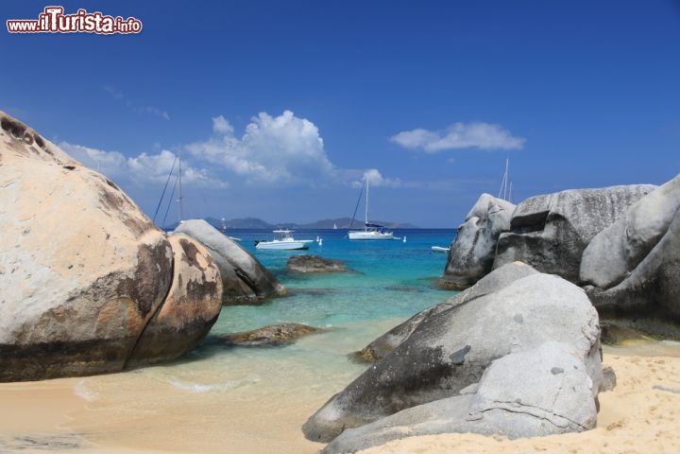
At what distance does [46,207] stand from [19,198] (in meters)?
0.40

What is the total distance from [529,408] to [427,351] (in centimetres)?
154

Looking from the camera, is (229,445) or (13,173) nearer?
(229,445)

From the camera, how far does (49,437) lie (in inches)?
170

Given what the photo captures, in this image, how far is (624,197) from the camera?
1362 cm

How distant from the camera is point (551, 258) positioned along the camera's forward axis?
1529cm

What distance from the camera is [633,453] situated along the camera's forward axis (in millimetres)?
3131

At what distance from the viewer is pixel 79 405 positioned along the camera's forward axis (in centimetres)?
554

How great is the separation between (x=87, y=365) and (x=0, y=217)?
2.10 meters

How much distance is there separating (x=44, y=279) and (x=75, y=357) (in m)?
1.02

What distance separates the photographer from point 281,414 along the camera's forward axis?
222 inches

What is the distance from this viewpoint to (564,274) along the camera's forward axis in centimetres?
1476

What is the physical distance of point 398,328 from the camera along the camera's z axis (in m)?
8.41

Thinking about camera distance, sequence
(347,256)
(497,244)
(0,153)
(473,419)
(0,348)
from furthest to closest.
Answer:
(347,256), (497,244), (0,153), (0,348), (473,419)

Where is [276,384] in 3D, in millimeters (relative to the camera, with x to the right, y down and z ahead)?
(-821, 2024, 6793)

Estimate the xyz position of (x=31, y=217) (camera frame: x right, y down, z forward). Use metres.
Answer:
(-3.78, -0.12, 6.48)

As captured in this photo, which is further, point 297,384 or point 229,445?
point 297,384

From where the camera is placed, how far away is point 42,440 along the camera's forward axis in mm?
4152

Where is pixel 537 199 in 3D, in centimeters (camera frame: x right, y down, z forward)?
(607, -86, 1620)

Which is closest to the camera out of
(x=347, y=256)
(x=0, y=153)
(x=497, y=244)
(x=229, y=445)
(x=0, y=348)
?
(x=229, y=445)

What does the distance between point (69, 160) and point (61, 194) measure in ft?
6.39

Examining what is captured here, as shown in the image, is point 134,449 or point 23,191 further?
point 23,191

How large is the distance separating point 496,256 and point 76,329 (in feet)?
46.9
